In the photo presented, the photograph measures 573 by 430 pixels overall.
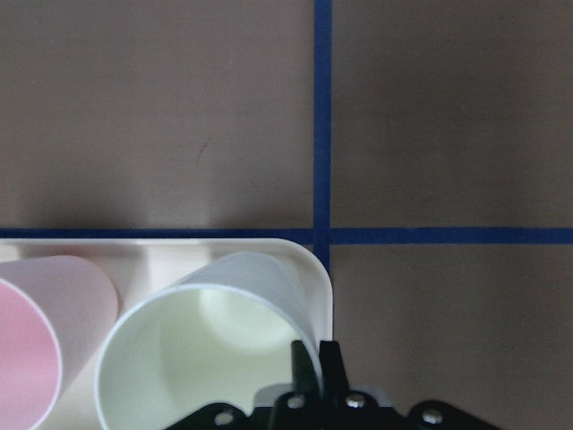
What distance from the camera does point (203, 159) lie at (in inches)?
9.53

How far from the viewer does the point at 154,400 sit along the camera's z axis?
0.169 m

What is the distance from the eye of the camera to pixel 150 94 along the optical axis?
0.238 meters

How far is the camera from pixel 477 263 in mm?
248

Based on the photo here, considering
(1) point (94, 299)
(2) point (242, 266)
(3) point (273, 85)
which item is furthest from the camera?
(3) point (273, 85)

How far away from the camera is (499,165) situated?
0.792 feet

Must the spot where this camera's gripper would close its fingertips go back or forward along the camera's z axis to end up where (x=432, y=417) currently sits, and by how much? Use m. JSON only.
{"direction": "back", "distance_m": 0.057}

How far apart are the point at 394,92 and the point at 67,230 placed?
8.18 inches

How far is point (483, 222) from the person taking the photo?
0.804 ft

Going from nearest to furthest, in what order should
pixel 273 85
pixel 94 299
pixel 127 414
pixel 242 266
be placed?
pixel 127 414, pixel 242 266, pixel 94 299, pixel 273 85

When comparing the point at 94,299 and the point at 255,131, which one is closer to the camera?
the point at 94,299

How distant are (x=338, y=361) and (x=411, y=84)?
0.544 ft

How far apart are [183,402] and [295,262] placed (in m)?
0.097

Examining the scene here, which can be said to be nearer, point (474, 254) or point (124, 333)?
point (124, 333)

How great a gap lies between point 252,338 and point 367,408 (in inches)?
4.79

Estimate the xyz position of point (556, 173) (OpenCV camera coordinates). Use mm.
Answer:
(156, -25, 242)

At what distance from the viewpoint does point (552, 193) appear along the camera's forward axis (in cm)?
24.3

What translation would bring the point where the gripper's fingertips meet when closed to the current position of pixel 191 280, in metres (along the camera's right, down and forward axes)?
(-0.050, -0.032, 0.002)

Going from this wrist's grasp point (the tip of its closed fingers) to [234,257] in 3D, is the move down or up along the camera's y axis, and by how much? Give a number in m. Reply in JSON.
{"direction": "up", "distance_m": 0.036}

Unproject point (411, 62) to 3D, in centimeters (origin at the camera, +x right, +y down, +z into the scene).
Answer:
(6.9, -8.8, 23.5)

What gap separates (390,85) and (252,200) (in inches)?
4.05

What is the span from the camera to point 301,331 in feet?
0.457

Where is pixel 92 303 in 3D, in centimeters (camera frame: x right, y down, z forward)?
(-10.0, 4.4, 21.1)

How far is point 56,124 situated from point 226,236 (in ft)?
0.387

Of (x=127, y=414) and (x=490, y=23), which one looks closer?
(x=127, y=414)

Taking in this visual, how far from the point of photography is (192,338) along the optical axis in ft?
0.675

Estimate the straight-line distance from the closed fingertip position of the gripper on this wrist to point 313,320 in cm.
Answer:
8.8
